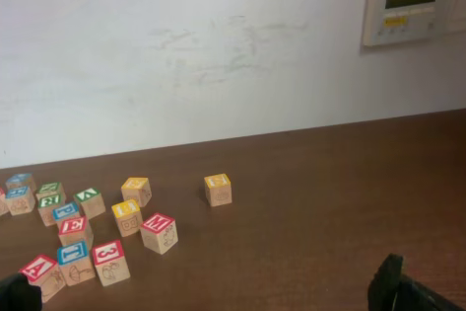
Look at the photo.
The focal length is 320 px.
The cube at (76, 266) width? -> 30 millimeters
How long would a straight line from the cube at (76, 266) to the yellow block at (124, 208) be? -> 96 millimeters
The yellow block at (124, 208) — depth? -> 400 millimeters
